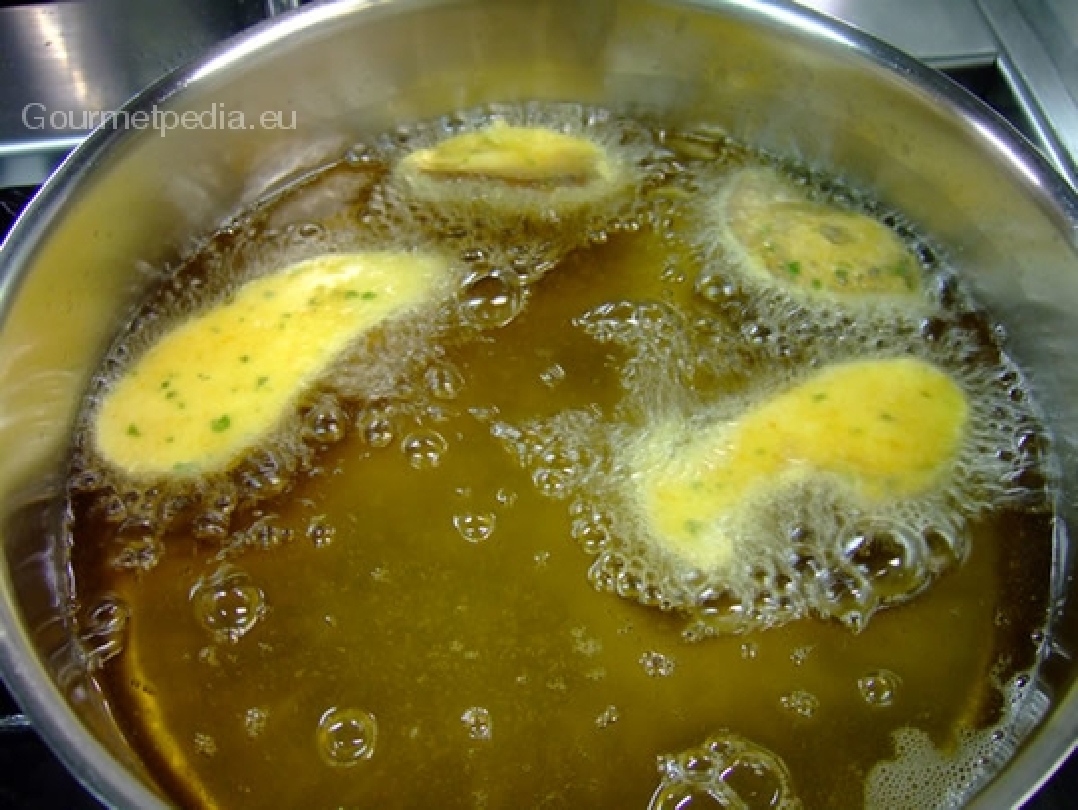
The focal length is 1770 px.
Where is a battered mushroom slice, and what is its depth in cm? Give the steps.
Position in the image: (251, 360)
Endpoints: (104, 455), (437, 257)
Size in pixels = sqrt((437 - 104)^2 + (455 - 257)^2) = 387 px
Actual size ≈ 9.1 cm
Distance from the camera = focal length * actual size / size in pixels = 1770 * 9.1 / 387 = 41.6 cm
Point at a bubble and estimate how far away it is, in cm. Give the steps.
Position in the image: (888, 556)
Endpoints: (852, 529), (922, 586)
Size in pixels = sqrt((922 - 852)^2 + (586 - 529)^2) = 90 px
Actual size ≈ 2.0 cm
Distance from the camera = focal length * actual size / size in pixels = 1770 * 2.0 / 90 = 39.3 cm
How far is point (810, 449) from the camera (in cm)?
39.9
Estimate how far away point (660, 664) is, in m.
0.374
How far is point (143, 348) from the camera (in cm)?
42.9
